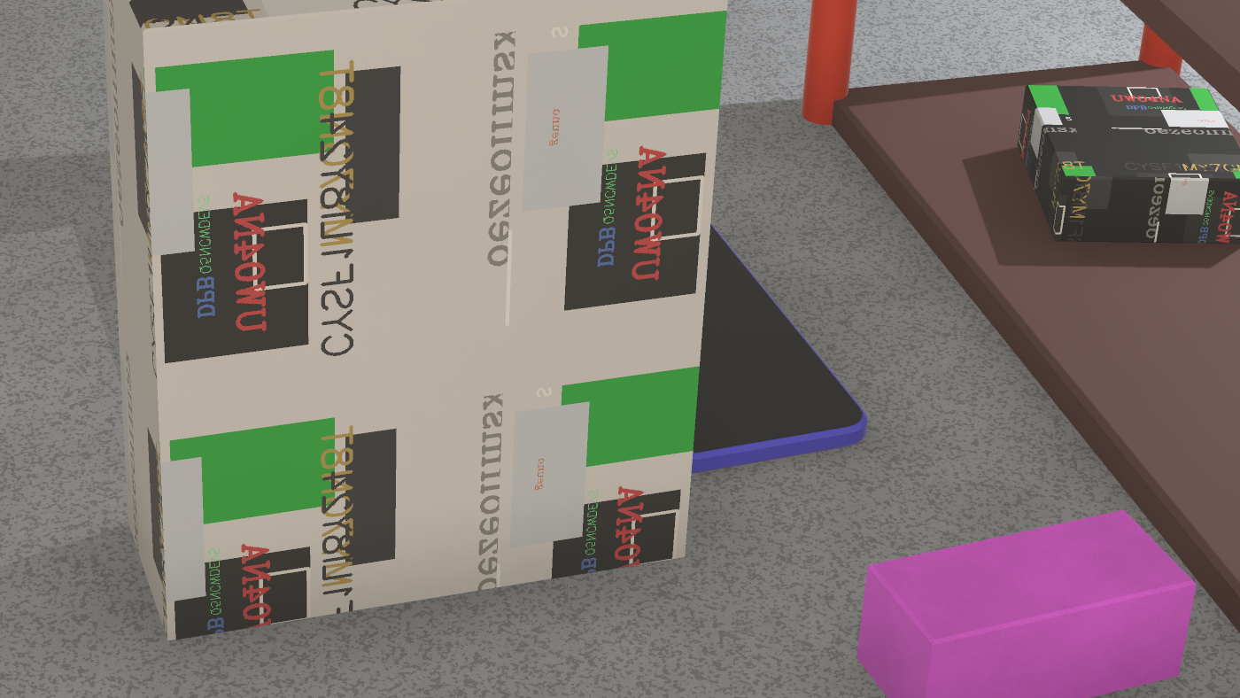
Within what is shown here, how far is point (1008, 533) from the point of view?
931 millimetres

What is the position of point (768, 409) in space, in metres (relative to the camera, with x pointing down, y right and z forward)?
(0.021, 0.051, 0.973)

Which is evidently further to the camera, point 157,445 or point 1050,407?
point 1050,407

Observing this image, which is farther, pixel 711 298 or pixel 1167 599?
pixel 711 298

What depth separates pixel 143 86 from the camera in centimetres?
76.4

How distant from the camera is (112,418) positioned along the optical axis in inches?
37.91

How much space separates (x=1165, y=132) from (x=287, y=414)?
424 mm

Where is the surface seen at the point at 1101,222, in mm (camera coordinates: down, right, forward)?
(-48, 183, 1076)

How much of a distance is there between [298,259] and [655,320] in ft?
0.381

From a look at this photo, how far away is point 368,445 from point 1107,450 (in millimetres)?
270

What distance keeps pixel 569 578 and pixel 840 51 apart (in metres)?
0.346

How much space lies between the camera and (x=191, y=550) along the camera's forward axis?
2.771 ft

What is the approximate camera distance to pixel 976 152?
1139 millimetres

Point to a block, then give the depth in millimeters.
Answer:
(1028,615), 831 millimeters

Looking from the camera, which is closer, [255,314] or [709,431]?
[255,314]

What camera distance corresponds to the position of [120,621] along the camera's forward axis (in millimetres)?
867

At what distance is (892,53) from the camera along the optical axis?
4.072ft

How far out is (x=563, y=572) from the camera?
0.896 metres
